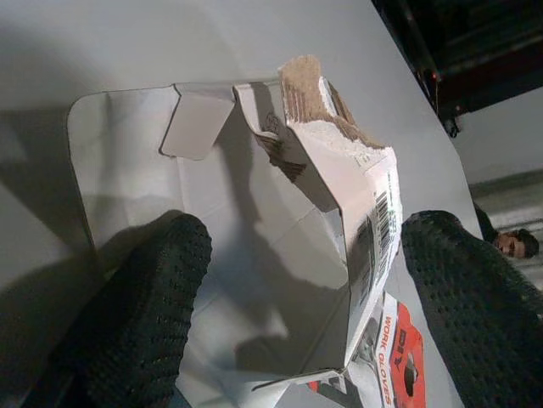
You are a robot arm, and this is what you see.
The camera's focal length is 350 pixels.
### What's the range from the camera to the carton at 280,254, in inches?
5.4in

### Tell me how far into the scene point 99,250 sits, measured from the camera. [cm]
8.3cm

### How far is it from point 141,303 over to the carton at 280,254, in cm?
7.9cm

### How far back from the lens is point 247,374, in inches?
4.2in

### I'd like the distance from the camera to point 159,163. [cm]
10.1cm

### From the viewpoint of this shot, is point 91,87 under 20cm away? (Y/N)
Y

